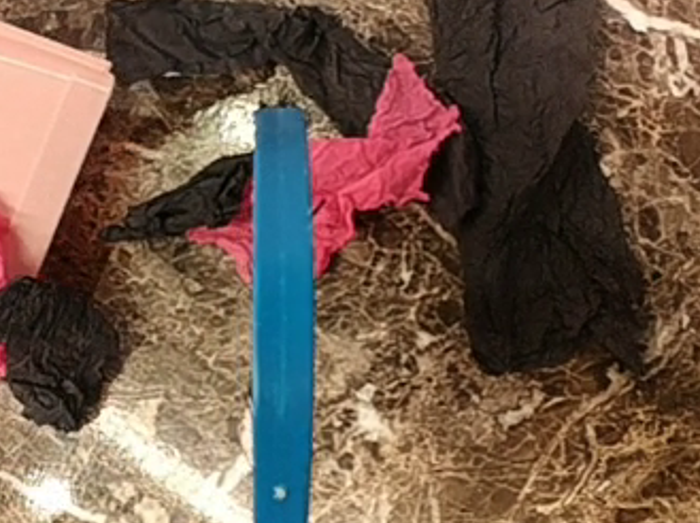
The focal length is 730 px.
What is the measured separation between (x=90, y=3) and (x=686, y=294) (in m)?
0.247

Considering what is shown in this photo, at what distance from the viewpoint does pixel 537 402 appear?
0.216 m

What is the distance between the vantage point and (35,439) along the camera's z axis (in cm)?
25.2

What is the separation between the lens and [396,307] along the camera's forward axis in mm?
230

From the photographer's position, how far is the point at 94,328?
0.243 metres

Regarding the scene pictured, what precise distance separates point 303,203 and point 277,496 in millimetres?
39

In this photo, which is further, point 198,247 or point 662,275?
point 198,247

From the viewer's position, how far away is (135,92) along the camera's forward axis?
0.261 meters

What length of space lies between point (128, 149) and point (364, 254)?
0.098 metres

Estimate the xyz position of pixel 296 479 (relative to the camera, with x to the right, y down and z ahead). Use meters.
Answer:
(-0.007, 0.028, 0.090)

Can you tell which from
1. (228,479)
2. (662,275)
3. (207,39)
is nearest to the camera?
(662,275)

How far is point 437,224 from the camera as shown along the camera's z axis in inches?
9.05

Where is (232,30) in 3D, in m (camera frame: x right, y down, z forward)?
(-0.041, -0.084, 0.253)

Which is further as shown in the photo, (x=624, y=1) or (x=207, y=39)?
(x=207, y=39)

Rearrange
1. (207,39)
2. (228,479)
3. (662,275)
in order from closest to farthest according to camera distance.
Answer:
(662,275)
(228,479)
(207,39)

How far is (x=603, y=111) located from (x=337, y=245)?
0.315 ft

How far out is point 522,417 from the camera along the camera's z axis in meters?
0.217

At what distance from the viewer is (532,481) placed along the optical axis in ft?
0.699

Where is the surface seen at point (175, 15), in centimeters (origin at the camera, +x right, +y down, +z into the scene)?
(-6.4, -9.2, 25.7)

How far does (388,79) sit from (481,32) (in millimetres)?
35

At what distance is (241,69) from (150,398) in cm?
12.1

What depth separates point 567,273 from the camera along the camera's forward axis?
0.216 metres

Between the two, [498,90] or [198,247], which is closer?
[498,90]
